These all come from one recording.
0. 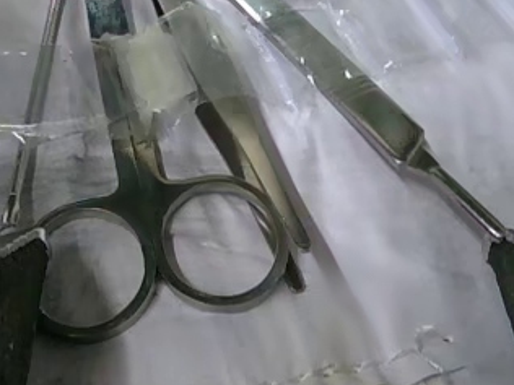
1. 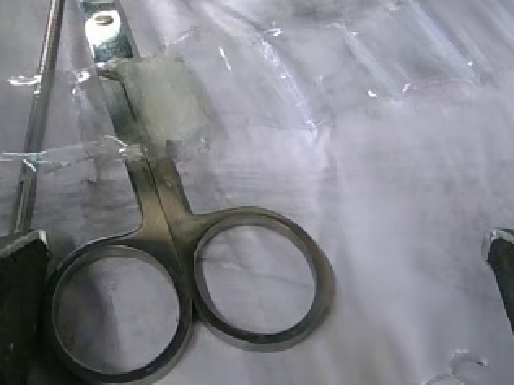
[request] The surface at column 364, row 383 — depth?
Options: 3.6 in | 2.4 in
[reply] 3.6 in
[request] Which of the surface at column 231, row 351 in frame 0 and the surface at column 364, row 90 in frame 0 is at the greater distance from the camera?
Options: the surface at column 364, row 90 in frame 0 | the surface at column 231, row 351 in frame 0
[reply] the surface at column 364, row 90 in frame 0
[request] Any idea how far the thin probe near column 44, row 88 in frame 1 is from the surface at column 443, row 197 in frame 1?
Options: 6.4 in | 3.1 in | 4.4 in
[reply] 3.1 in
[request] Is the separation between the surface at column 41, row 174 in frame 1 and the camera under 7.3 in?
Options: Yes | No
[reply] Yes
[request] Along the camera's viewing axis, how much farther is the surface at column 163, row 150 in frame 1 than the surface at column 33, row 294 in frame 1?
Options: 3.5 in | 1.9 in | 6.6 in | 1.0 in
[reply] 1.0 in
